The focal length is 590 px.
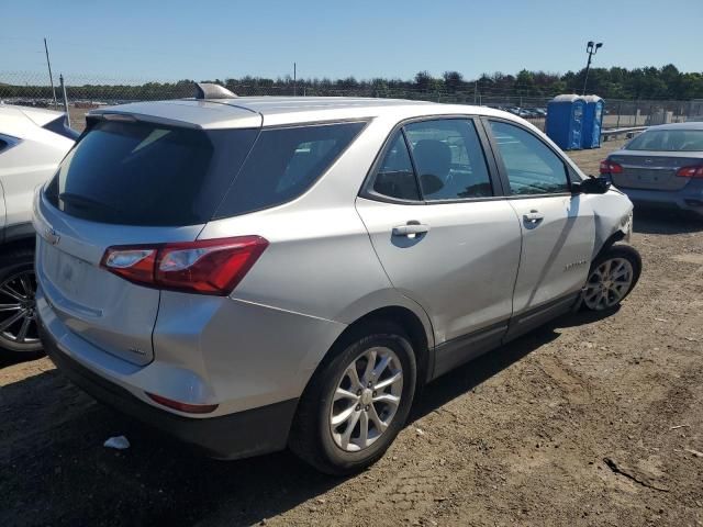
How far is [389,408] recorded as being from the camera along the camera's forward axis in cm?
306

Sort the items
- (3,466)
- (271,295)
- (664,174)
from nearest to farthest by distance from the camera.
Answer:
(271,295) → (3,466) → (664,174)

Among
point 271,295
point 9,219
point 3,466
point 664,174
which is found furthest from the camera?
point 664,174

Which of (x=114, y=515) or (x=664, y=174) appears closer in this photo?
(x=114, y=515)

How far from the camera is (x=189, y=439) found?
7.73ft

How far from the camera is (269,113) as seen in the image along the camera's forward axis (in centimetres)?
266

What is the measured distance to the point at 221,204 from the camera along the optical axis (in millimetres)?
2340

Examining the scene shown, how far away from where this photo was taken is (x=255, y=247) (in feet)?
7.64

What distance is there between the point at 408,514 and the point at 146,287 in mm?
1558

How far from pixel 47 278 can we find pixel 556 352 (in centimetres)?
348

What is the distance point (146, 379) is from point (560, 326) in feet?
12.2

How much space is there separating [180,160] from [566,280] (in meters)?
2.94

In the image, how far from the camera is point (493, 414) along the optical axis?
3600mm

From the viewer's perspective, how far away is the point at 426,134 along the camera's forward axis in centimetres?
331

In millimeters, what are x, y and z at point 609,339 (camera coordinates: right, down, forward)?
(2061, 611, 4750)

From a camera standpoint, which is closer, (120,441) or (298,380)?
(298,380)

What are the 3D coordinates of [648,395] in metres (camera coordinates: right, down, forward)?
(1.93, 0.86, 3.86)

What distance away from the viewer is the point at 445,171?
3340mm

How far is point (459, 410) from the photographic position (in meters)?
3.64

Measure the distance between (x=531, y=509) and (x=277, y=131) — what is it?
6.86ft

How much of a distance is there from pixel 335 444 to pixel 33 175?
291 cm

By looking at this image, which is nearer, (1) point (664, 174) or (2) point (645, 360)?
(2) point (645, 360)

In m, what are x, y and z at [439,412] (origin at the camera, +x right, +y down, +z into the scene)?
(0.54, 0.91, 3.61)
